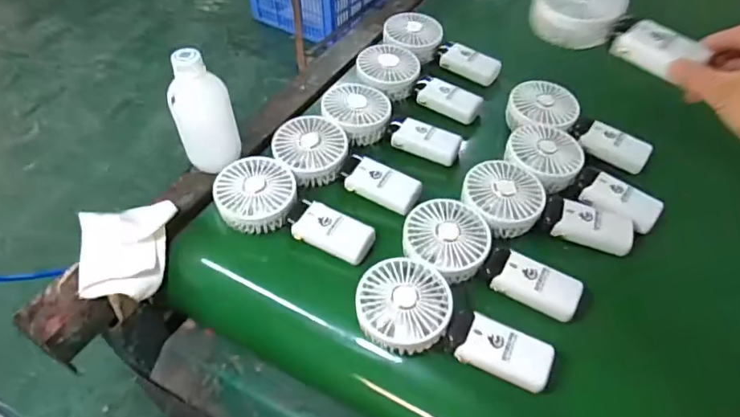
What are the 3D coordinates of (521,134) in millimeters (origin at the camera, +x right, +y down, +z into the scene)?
(183, -88, 617)

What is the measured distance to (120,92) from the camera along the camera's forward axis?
203.6 cm

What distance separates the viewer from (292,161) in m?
0.606

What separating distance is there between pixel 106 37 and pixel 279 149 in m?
2.115

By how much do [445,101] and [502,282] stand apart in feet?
0.957

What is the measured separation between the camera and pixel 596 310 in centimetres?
54.0

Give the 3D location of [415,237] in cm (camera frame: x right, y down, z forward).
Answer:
(4.7, 3.0, 52.6)

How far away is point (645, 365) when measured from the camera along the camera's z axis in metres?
0.508

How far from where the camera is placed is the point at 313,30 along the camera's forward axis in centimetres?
214.3

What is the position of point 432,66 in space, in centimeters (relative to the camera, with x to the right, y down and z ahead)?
(9.5, -21.5, 78.5)

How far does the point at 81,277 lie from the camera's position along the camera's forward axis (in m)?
0.519

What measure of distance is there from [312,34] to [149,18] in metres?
0.887

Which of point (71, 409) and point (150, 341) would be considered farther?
point (71, 409)

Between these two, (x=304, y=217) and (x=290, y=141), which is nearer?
(x=304, y=217)

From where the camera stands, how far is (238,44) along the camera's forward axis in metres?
2.249

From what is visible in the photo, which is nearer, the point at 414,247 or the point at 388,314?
the point at 388,314

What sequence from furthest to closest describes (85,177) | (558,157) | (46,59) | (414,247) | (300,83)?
(46,59) → (85,177) → (300,83) → (558,157) → (414,247)

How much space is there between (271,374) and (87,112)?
1.674 meters

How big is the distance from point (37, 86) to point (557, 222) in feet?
7.219

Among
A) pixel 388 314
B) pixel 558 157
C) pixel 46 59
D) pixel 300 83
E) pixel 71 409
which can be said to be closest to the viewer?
pixel 388 314

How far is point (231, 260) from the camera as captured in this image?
23.92 inches

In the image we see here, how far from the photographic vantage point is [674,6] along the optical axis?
158.4cm

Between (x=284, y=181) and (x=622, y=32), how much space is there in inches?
15.11
